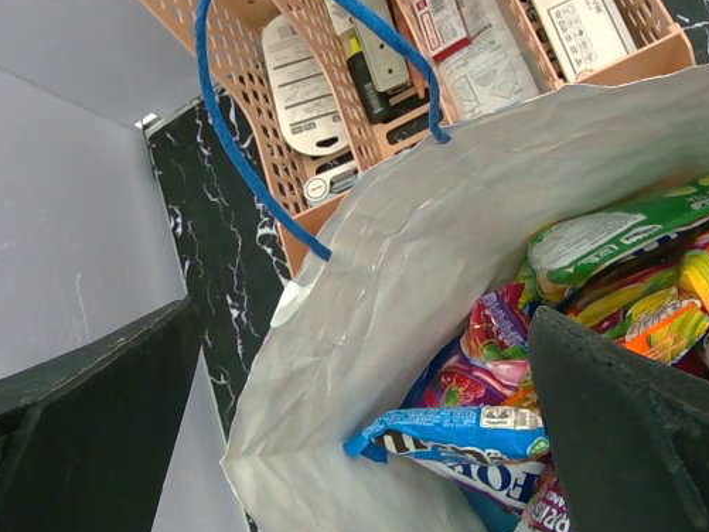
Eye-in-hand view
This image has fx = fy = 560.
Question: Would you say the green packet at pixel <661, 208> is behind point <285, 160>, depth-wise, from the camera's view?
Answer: No

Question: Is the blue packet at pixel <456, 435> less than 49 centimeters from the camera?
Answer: Yes

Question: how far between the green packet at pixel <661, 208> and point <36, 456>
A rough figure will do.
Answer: 0.30 meters

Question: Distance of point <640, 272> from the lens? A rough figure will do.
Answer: 0.31 meters

